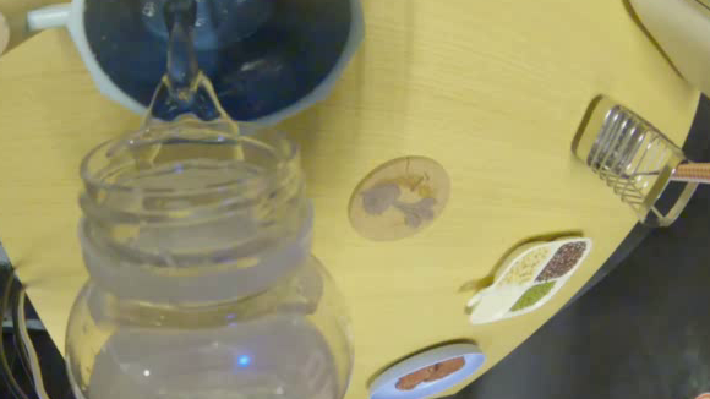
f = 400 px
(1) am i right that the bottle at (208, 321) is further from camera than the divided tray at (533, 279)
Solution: nope
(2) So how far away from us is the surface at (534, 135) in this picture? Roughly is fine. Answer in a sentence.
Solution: The depth is 32 cm.
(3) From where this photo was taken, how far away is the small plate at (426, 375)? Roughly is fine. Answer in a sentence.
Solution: It's about 57 cm away.
